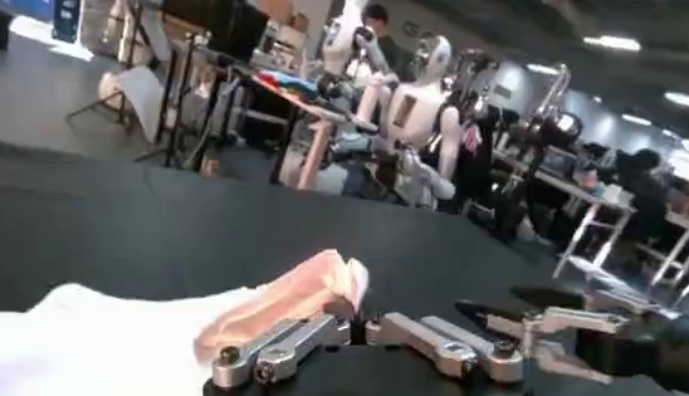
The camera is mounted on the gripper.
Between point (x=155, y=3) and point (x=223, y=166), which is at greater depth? Probably point (x=223, y=166).
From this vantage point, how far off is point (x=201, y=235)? 0.44m or so.
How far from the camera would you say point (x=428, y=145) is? 2.10m or so.
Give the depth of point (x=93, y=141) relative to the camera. Depth: 2.75m.
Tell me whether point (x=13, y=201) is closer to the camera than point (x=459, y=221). Yes.
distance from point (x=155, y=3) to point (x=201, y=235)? They're about 2.81m apart.
